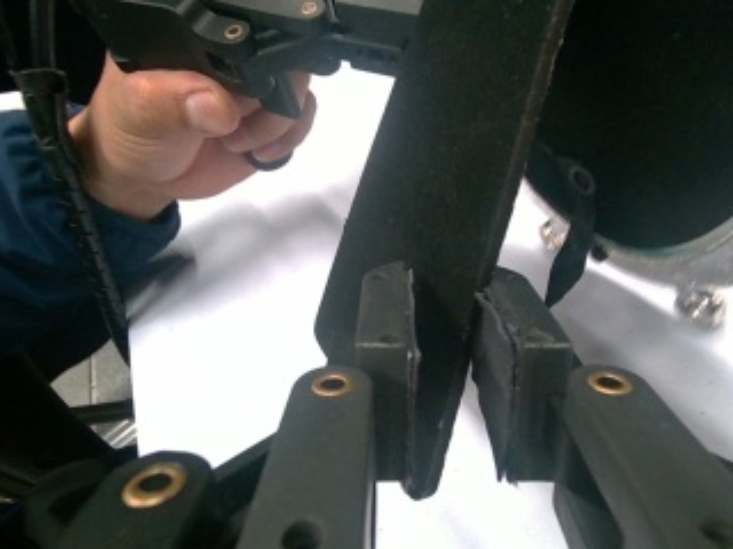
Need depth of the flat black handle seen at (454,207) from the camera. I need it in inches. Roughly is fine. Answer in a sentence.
The distance from the camera to the flat black handle seen at (454,207) is 4 in.
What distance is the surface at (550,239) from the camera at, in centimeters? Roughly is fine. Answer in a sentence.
The camera is separated from the surface at (550,239) by 18 cm.
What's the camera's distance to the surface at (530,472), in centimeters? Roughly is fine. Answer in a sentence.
Measured from the camera, the surface at (530,472) is 7 cm away.
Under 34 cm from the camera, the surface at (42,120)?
yep
